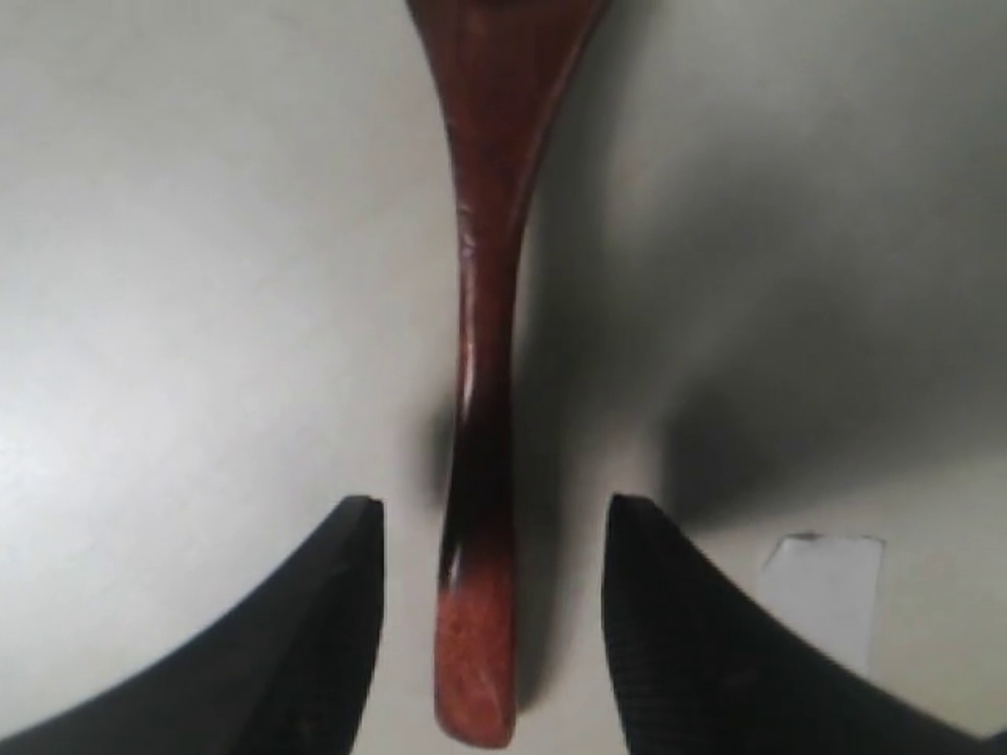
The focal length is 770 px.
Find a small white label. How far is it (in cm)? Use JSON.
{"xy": [822, 590], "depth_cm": 13.4}
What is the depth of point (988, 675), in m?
0.138
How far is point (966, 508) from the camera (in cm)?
12.5
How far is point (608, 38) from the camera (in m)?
0.104
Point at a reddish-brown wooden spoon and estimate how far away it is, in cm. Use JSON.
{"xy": [480, 315], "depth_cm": 10.9}
